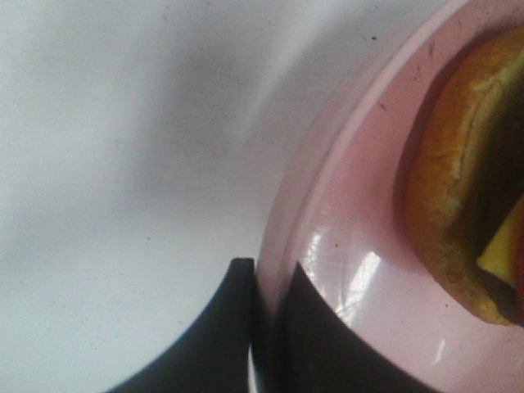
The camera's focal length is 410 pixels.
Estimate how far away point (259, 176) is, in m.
0.190
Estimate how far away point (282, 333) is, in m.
0.090
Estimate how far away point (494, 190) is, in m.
0.116
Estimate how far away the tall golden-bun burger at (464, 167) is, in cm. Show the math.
Real span ≈ 7.4 cm
Edges: (464, 58), (464, 306)
Span in pixels = 306 - 58 = 248 px
Distance from the camera = focal length · real span / span in pixels = 410 · 7.4 / 248 = 12.2 cm
